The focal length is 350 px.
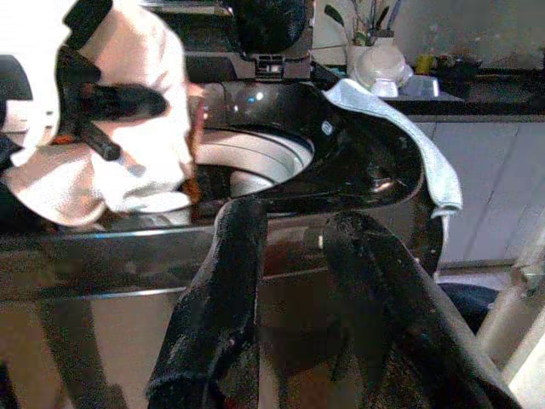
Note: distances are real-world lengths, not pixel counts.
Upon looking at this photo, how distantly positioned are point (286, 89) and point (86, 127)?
396 millimetres

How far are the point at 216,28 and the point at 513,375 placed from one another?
57.5cm

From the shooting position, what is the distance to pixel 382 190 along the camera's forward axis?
1.026 ft

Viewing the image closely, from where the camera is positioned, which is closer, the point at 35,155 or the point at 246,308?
the point at 246,308

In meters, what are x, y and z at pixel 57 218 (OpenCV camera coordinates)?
(-0.164, 0.015, 0.265)

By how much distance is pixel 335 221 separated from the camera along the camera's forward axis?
9.3 cm

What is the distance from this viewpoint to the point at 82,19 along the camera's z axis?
0.231 metres

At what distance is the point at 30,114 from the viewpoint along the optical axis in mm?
209

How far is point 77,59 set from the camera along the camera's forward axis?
0.227m

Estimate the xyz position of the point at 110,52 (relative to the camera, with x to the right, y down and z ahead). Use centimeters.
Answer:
(-12.1, -11.1, 26.0)

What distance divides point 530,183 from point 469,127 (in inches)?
10.27

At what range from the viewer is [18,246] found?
23.8 centimetres

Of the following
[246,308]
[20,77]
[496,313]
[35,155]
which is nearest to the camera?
[246,308]

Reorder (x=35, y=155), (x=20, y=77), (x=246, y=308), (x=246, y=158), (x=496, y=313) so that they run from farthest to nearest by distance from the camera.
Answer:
(x=246, y=158) > (x=496, y=313) > (x=35, y=155) > (x=20, y=77) > (x=246, y=308)

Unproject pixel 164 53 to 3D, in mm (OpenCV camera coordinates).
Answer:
(-90, -124, 293)

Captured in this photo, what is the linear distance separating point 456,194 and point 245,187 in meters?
0.470

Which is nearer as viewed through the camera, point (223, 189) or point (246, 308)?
point (246, 308)

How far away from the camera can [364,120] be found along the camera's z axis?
1.307 ft

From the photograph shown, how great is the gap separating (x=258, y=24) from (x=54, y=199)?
0.414m

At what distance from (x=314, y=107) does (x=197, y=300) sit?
1.611 feet

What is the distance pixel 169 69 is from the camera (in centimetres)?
30.1

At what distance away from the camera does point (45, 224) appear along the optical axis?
0.869 ft

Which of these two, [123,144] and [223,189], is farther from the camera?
[223,189]
